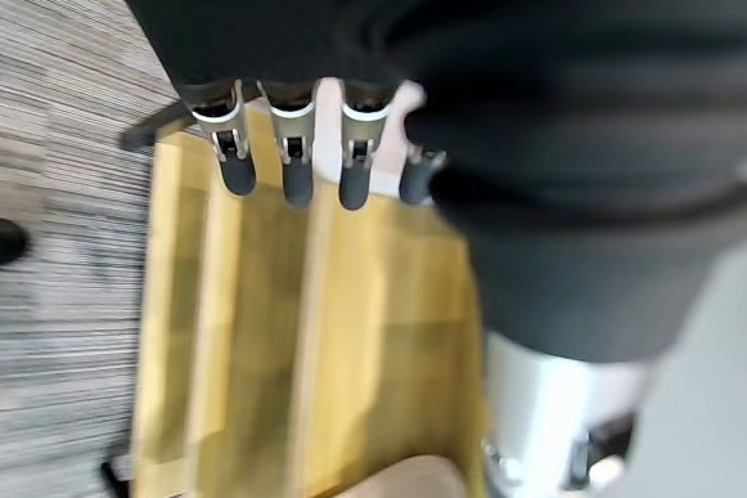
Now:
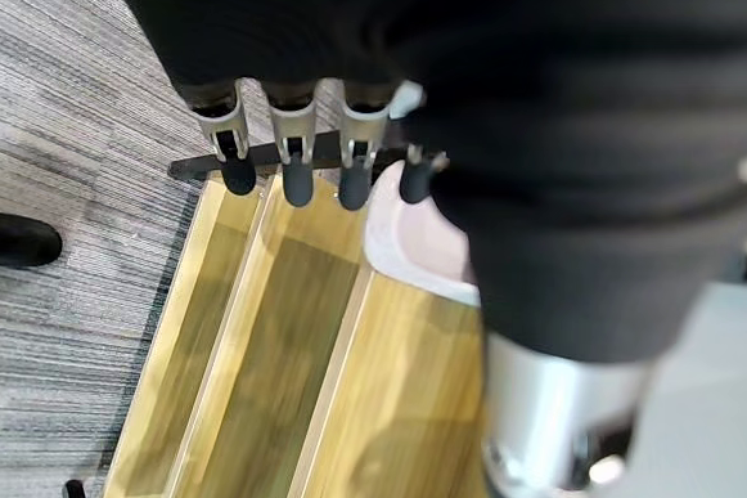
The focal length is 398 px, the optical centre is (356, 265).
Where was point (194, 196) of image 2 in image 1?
[148, 165]
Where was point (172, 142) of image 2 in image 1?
[113, 112]
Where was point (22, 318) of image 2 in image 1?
[9, 319]
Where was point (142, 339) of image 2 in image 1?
[132, 318]
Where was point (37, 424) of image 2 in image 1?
[55, 417]
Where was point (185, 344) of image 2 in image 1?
[178, 313]
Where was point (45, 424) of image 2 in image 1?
[63, 415]
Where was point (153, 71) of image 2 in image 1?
[77, 40]
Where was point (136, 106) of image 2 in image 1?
[67, 80]
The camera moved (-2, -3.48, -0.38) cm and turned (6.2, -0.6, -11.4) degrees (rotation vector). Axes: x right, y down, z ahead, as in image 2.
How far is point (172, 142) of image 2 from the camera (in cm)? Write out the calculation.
In image 1: (113, 112)
Lens distortion: small
Without the rotation = (113, 112) rotated by (-6.2, 0.6, 11.4) degrees = (157, 118)
Parallax in y = 118 − 142 = -24 px
Pixels from centre = 118 − 265 = -147 px
Depth = (focal length × move down − pixels from centre × move ahead) / parallax = (398 × (-3.48) − (-147) × (-0.38)) / (-24) = (-1385.04 − 55.86) / (-24) = -1440.9 / (-24) = 60.0 cm
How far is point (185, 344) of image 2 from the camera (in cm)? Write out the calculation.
In image 1: (178, 313)
Lens distortion: small
Without the rotation = (178, 313) rotated by (-6.2, 0.6, 11.4) degrees = (170, 320)
Parallax in y = 320 − 344 = -24 px
Pixels from centre = 320 − 265 = 55 px
Depth = (focal length × move down − pixels from centre × move ahead) / parallax = (398 × (-3.48) − 55 × (-0.38)) / (-24) = (-1385.04 − (-20.9)) / (-24) = -1364.14 / (-24) = 56.8 cm
